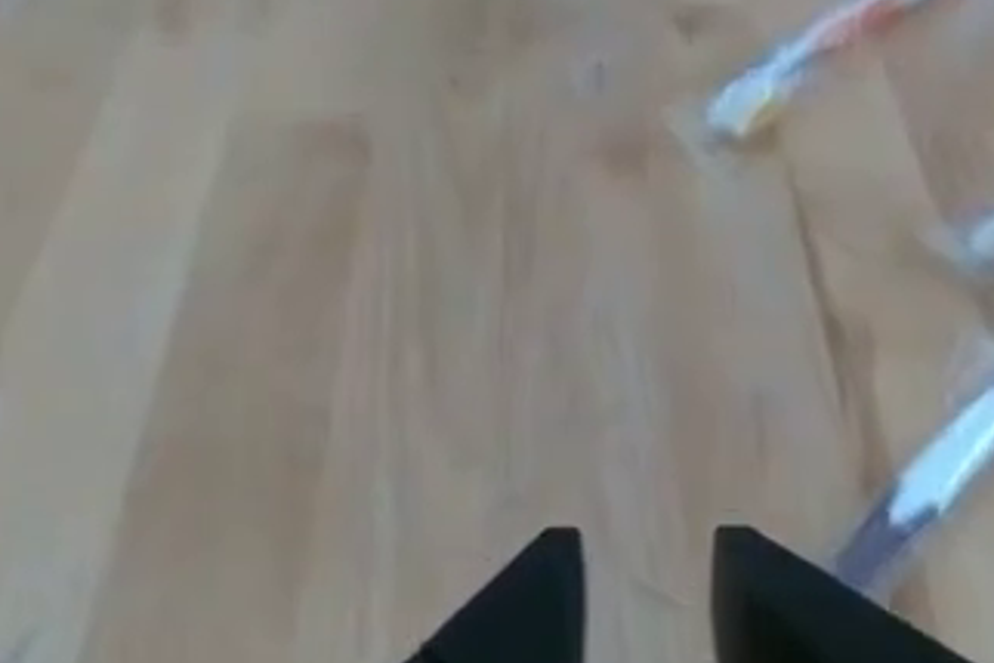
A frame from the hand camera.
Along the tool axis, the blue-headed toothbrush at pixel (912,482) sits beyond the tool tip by 13.2 centimetres.
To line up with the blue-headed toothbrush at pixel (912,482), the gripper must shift right.
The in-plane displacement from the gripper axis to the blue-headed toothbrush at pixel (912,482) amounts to 8.1 centimetres to the right and 5.4 centimetres down.
